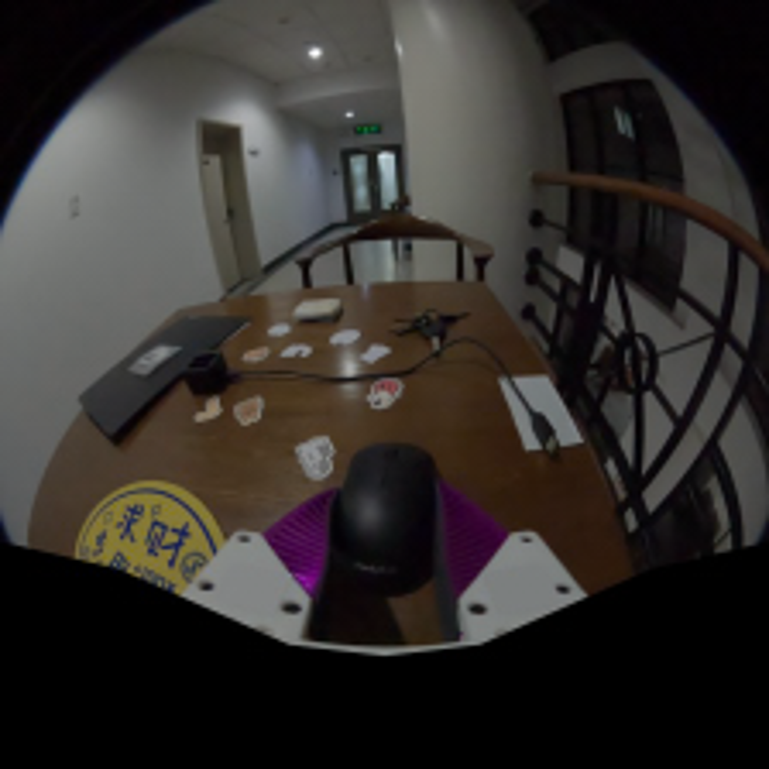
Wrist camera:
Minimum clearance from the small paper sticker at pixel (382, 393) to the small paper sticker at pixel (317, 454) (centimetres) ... 5.0cm
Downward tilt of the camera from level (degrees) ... 37 degrees
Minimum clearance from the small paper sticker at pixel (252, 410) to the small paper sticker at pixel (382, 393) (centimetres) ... 10.7cm
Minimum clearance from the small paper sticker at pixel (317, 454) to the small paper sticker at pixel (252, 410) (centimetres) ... 6.2cm
